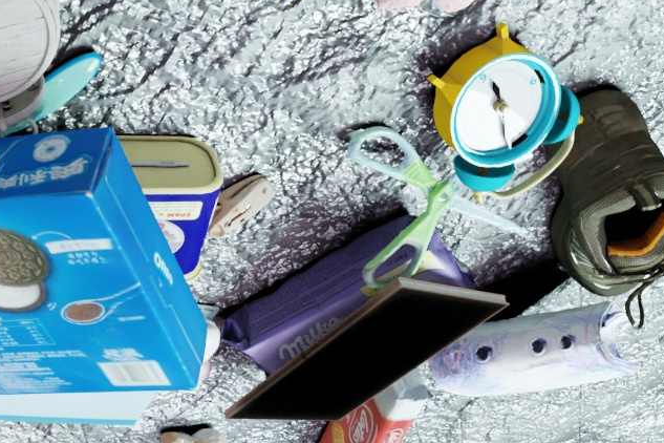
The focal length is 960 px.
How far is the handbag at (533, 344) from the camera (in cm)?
86.8
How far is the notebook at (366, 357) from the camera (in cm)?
79.4
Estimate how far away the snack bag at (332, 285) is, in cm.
80.0
